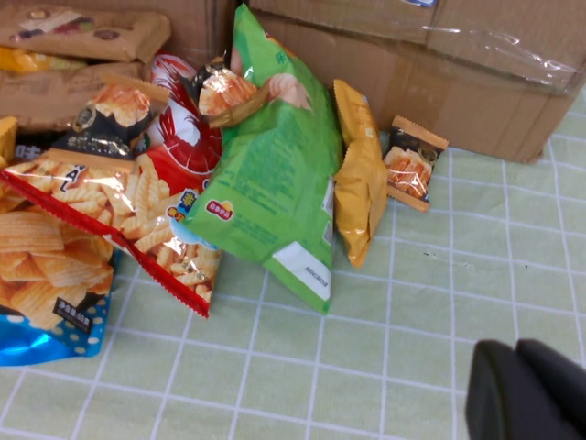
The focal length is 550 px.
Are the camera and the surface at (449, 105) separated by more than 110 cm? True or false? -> False
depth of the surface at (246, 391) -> Approximately 36.9 cm
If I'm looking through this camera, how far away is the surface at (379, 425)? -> Approximately 36.3 cm
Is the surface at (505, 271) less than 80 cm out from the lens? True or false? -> True
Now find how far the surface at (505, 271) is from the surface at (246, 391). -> Approximately 22.4 cm
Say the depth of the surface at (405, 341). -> Approximately 39.9 cm
